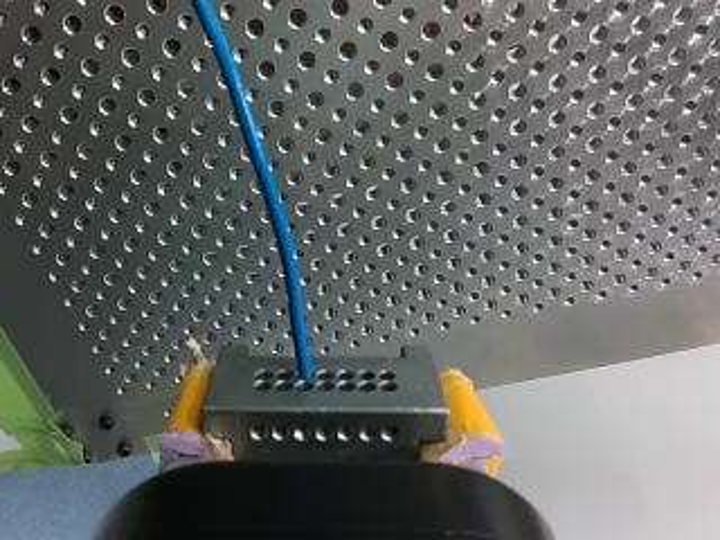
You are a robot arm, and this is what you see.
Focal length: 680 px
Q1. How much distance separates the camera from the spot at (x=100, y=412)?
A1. 0.456m

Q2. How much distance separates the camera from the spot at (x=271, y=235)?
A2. 0.385m

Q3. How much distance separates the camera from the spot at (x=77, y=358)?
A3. 0.424m

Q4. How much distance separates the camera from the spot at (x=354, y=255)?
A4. 0.401m

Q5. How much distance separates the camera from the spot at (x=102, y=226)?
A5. 0.369m

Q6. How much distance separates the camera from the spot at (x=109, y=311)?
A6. 0.405m

